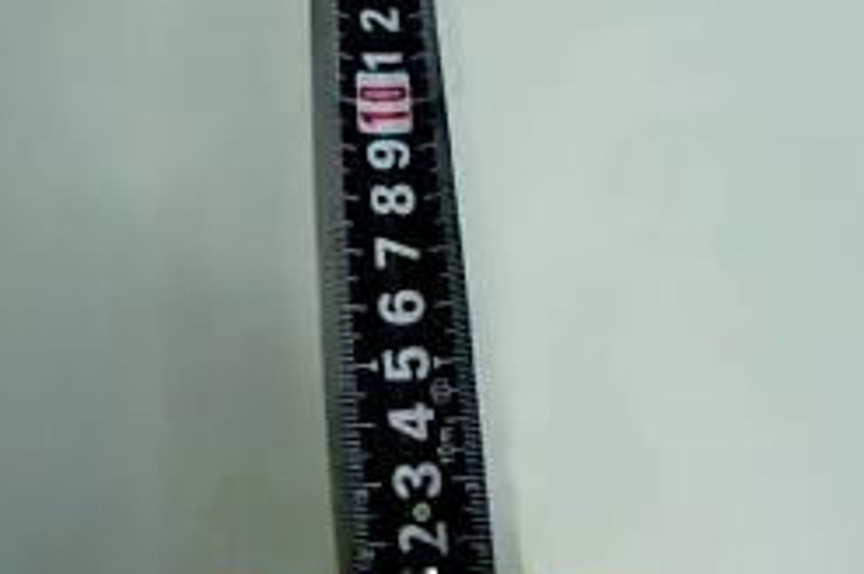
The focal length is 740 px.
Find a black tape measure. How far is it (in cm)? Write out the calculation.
Pixel: (407, 407)
Edges: (333, 195), (452, 188)
Apparent span = sqrt((452 - 333)^2 + (195 - 188)^2) = 119 px
Real span ≈ 2.1 cm
Distance from the camera = focal length * real span / apparent span = 740 * 2.1 / 119 = 13.1 cm
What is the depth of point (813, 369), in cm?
13.6
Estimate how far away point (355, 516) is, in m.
0.116
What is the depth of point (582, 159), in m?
0.150
